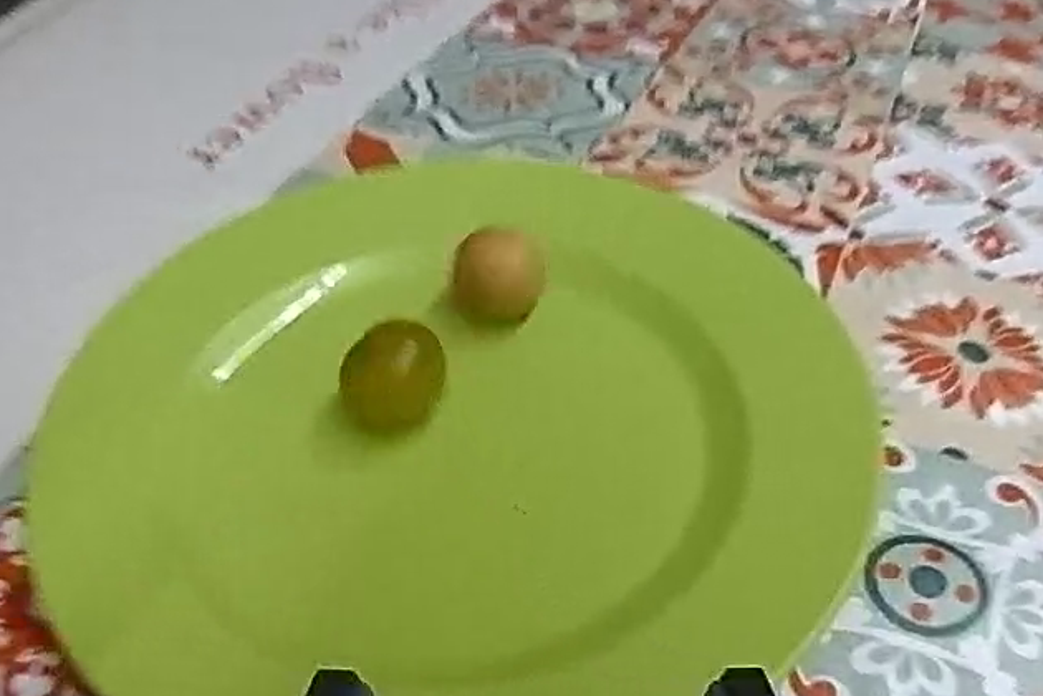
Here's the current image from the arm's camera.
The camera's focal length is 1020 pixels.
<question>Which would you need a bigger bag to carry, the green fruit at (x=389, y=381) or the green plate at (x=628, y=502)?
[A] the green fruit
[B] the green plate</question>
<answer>B</answer>
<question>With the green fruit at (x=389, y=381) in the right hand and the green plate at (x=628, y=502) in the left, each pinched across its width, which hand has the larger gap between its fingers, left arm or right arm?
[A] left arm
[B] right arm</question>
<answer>A</answer>
